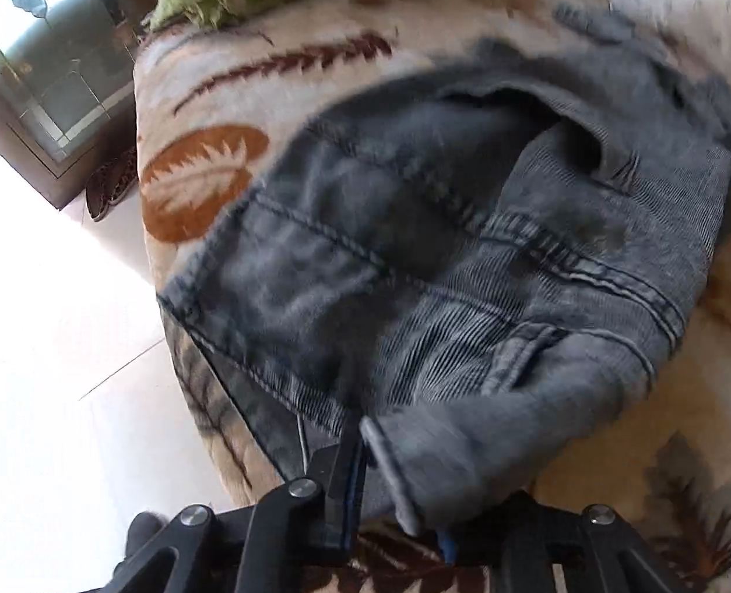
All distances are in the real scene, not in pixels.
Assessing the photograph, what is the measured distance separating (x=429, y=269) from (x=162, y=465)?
27.12 inches

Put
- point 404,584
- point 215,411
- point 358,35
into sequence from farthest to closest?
point 358,35 → point 215,411 → point 404,584

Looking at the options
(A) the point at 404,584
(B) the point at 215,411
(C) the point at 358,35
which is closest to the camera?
(A) the point at 404,584

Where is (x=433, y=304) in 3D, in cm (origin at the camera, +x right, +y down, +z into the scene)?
(2.4, 0.3, 12.3)

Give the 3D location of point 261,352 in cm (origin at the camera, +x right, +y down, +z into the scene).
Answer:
(-4.1, 2.1, 13.4)

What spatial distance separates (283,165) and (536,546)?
16.5 centimetres

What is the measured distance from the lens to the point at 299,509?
6.6 centimetres

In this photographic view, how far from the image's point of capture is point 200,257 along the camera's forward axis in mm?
153

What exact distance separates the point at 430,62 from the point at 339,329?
0.837ft

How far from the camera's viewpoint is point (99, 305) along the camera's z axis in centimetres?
72.8

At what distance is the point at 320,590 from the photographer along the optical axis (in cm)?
13.0

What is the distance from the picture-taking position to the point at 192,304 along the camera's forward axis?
0.14 m

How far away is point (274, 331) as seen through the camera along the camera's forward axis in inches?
5.23

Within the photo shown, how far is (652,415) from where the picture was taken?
0.432 feet

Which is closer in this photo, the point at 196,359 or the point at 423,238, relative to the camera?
the point at 423,238

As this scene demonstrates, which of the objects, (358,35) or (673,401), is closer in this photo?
(673,401)

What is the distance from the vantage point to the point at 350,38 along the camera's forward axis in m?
0.28

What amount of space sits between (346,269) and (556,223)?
82 millimetres

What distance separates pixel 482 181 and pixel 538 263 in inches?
1.61

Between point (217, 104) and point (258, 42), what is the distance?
0.11 m

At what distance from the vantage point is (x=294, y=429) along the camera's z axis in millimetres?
145

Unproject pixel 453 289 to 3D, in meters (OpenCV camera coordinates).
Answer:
(0.030, -0.003, 0.122)

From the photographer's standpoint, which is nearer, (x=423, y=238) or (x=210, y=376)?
(x=423, y=238)
